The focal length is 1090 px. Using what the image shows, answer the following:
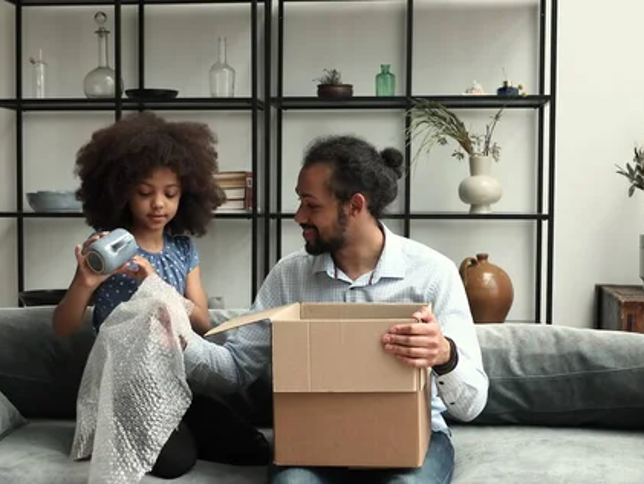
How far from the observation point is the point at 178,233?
8.55 ft

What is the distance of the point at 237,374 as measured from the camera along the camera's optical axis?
236cm

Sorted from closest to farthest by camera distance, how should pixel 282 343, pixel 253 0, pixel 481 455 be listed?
pixel 282 343, pixel 481 455, pixel 253 0

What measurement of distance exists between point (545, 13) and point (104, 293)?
280cm

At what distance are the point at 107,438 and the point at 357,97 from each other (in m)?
2.68

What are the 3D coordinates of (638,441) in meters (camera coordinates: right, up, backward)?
(0.69, -0.43, -2.39)

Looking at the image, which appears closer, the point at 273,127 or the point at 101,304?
the point at 101,304

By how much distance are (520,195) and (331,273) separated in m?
2.54

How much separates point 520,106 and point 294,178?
40.9 inches

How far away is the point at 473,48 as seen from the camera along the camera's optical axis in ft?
15.7

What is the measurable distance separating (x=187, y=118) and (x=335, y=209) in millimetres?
2609

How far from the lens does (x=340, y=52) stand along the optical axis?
4.83m

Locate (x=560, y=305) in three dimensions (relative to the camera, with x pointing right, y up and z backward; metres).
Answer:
(1.04, -0.28, -4.76)

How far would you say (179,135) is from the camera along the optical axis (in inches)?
99.3

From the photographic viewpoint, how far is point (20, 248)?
488 centimetres

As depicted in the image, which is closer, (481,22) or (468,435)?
(468,435)

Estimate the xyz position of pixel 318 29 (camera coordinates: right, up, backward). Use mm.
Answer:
(-14, 938, -4833)

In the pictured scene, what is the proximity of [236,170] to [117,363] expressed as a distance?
9.08 ft

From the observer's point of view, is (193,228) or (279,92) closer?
(193,228)

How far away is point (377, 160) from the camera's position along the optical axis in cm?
247

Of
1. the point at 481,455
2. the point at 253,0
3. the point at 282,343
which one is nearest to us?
the point at 282,343

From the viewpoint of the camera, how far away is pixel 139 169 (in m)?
2.43

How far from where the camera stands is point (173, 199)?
2.48m
